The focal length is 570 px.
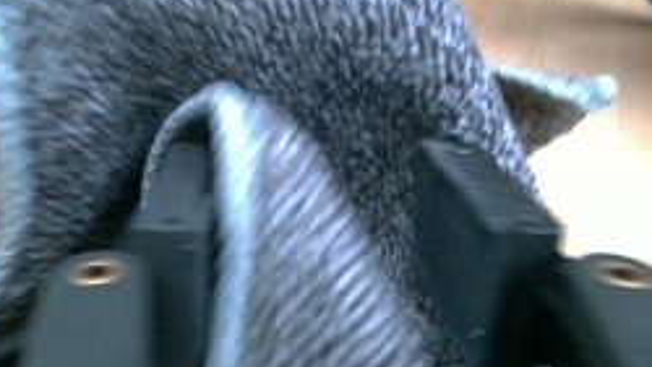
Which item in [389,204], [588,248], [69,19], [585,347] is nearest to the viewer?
[585,347]

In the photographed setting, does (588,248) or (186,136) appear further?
(588,248)

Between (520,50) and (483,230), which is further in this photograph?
(520,50)

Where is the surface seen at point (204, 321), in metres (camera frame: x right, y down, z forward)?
(-0.017, 0.020, 0.080)

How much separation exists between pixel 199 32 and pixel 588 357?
74mm

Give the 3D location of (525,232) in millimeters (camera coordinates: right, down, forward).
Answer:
(26, 6, 78)

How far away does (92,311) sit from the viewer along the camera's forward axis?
6.4 cm

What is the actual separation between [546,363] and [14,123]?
0.087 m

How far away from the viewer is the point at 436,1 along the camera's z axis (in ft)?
0.310

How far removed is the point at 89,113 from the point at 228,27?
0.028 m

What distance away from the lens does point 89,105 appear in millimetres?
94

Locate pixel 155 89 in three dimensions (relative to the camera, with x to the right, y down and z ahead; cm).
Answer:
(-3.2, -1.8, 10.4)

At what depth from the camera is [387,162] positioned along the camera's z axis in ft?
0.346

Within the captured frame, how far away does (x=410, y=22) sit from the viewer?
94 mm

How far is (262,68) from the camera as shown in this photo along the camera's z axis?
0.322 feet

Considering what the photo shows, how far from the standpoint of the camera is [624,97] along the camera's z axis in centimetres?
23.4

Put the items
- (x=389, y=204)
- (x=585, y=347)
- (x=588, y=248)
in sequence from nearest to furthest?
(x=585, y=347)
(x=389, y=204)
(x=588, y=248)

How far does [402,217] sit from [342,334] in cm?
3.5

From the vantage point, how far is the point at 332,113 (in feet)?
0.329

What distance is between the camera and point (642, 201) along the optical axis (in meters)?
0.199

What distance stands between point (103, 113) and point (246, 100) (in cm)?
2.6
